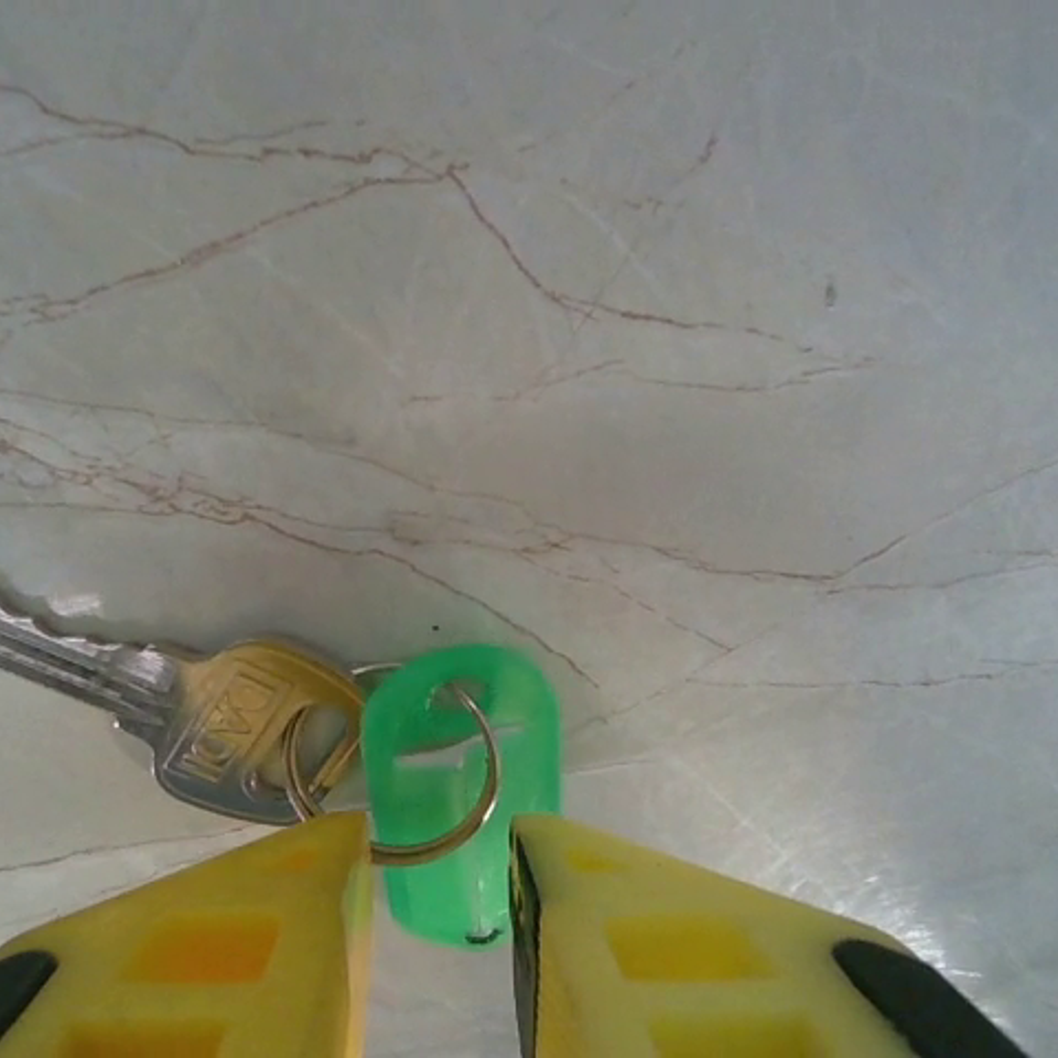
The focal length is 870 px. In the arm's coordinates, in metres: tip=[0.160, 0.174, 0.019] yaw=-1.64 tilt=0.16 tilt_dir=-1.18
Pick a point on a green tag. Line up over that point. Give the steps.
Green tag: at (424, 750)
Spot straight below the gripper: (432, 821)
Error right in the picture: about -0.001 m
Error up in the picture: about 0.009 m
Picture right, in the arm's axes = (cos(yaw), sin(yaw)) = (cos(-1.64), sin(-1.64)) = (-0.069, -0.998)
Picture up, in the arm's axes = (-sin(yaw), cos(yaw)) = (0.998, -0.069)
Move = error right * picture right + error up * picture up = -0.001 * (-0.069, -0.998) + 0.009 * (0.998, -0.069) = (0.009, 0.000) m
New position = tip + move = (0.160, 0.174) + (0.009, 0.000) = (0.169, 0.174) m
Length of the move = sqrt(0.009^2 + 0.000^2) = 0.009 m
Lined up before moving (within 0.02 m)? 0.009 < 0.02, so yes
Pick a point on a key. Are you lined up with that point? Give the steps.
Key: at (212, 715)
Spot straight below the gripper: (432, 821)
Error right in the picture: about -0.024 m
Error up in the picture: about 0.013 m
Picture right, in the arm's axes = (cos(yaw), sin(yaw)) = (cos(-1.64), sin(-1.64)) = (-0.069, -0.998)
Picture up, in the arm's axes = (-sin(yaw), cos(yaw)) = (0.998, -0.069)
Move = error right * picture right + error up * picture up = -0.024 * (-0.069, -0.998) + 0.013 * (0.998, -0.069) = (0.015, 0.023) m
New position = tip + move = (0.160, 0.174) + (0.015, 0.023) = (0.175, 0.197) m
Length of the move = sqrt(0.015^2 + 0.023^2) = 0.027 m
Lined up (within 0.02 m)? 0.027 >= 0.02, so no
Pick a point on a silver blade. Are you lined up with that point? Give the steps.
Silver blade: at (120, 677)
Spot straight below the gripper: (432, 821)
Error right in the picture: about -0.032 m
Error up in the picture: about 0.020 m
Picture right, in the arm's axes = (cos(yaw), sin(yaw)) = (cos(-1.64), sin(-1.64)) = (-0.069, -0.998)
Picture up, in the arm's axes = (-sin(yaw), cos(yaw)) = (0.998, -0.069)
Move = error right * picture right + error up * picture up = -0.032 * (-0.069, -0.998) + 0.020 * (0.998, -0.069) = (0.022, 0.031) m
New position = tip + move = (0.160, 0.174) + (0.022, 0.031) = (0.182, 0.205) m
Length of the move = sqrt(0.022^2 + 0.031^2) = 0.038 m
Lined up (within 0.02 m)? 0.038 >= 0.02, so no
